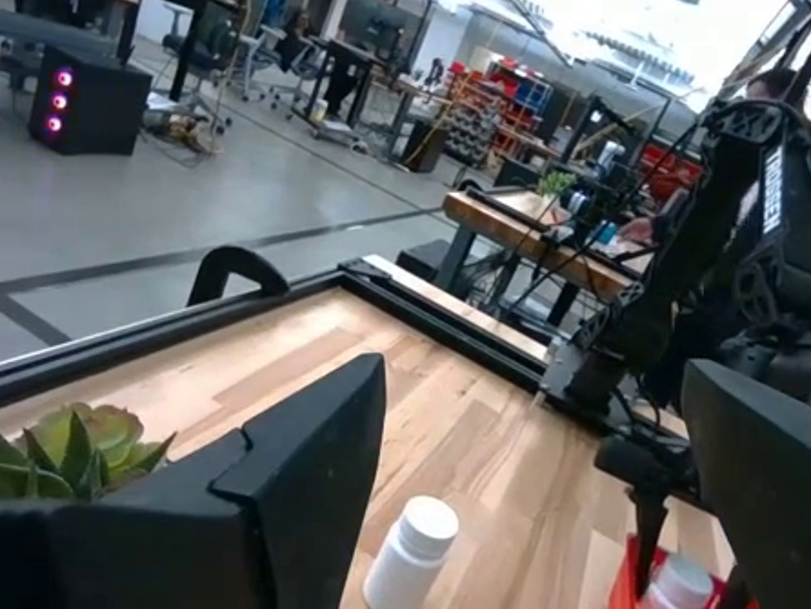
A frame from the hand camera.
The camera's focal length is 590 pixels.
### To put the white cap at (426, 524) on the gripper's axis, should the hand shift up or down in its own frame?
Down

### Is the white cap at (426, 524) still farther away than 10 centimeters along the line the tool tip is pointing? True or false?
True

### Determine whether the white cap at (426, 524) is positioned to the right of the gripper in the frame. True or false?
False

